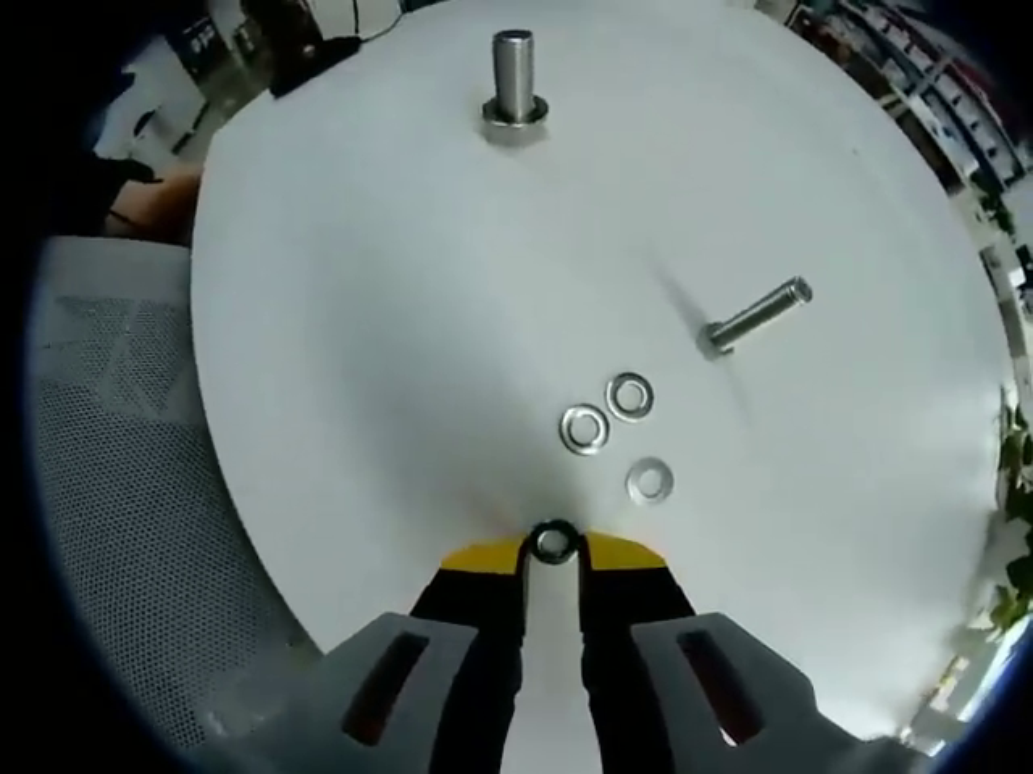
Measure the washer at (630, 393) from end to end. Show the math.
Physical size ≈ 1.9 cm
Opposite edges: (630, 373), (630, 421)
Size in the image = 421 - 373 = 48 px
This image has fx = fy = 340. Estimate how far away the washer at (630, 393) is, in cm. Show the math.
Depth = focal length · physical size / size in the image = 340 · 1.9 / 48 = 13.5 cm
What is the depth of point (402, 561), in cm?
11.8
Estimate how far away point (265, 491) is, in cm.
12.0
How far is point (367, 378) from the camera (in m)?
0.13
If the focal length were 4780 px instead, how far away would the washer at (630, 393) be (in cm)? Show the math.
Depth = focal length · physical size / size in the image = 4780 · 1.9 / 48 = 189.2 cm
